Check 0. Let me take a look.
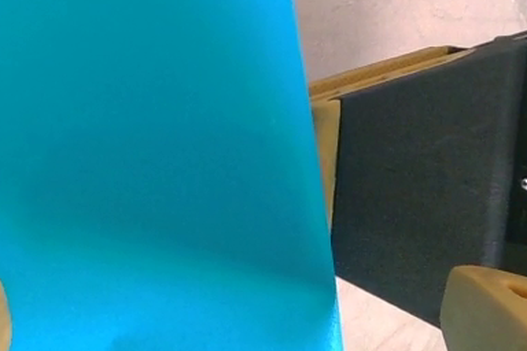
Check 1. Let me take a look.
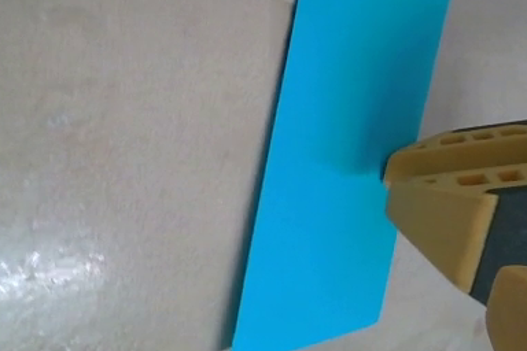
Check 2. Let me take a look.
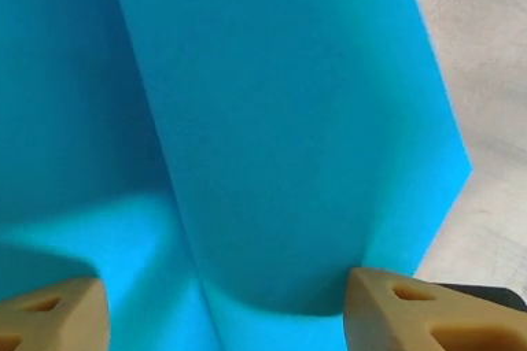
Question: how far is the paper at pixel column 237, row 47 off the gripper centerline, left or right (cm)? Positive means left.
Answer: -0.2

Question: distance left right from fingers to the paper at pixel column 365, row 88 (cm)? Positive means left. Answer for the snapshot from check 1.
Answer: -5.8

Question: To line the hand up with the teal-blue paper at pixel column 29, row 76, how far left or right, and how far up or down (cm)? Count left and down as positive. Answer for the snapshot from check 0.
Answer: (3.3, -3.5)

